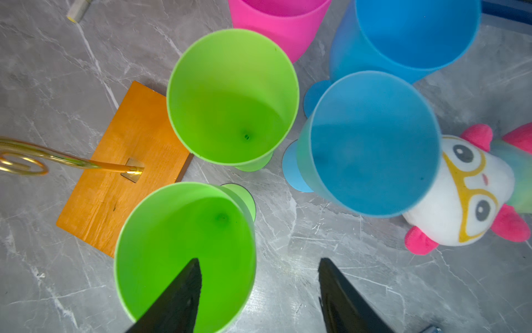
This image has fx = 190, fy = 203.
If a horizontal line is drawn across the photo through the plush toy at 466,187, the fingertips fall below it.
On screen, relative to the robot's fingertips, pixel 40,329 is lower.
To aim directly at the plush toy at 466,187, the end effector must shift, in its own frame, down.
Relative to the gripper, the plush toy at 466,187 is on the right.
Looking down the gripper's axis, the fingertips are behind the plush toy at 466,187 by 4.0 inches.
